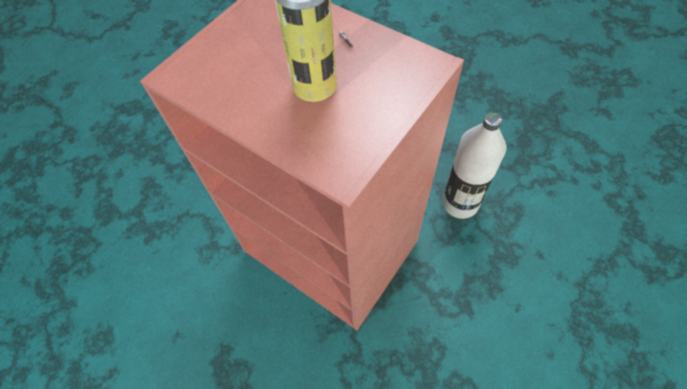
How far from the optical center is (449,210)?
1.041 m

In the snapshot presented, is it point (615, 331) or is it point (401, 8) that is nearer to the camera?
point (615, 331)

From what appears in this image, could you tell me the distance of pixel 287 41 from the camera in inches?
17.65

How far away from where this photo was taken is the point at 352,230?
1.656 feet

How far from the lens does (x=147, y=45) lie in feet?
4.542

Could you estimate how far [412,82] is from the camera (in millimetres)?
529

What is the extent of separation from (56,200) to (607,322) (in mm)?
1309

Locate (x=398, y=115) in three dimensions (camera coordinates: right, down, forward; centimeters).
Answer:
(6.2, -9.0, 50.4)

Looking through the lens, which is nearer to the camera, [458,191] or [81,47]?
[458,191]

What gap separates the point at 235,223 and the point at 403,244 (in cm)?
34.3

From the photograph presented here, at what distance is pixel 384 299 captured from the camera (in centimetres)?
95.6

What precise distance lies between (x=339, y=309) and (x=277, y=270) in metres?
0.165

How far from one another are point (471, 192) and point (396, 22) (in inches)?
27.97

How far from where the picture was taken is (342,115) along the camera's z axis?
508mm

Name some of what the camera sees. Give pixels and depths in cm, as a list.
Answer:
- bottle (474, 167): 86.2 cm

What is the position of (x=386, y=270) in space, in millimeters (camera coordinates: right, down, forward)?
(84, 147, 858)

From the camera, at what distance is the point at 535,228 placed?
1.023m

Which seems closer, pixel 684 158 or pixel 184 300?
pixel 184 300
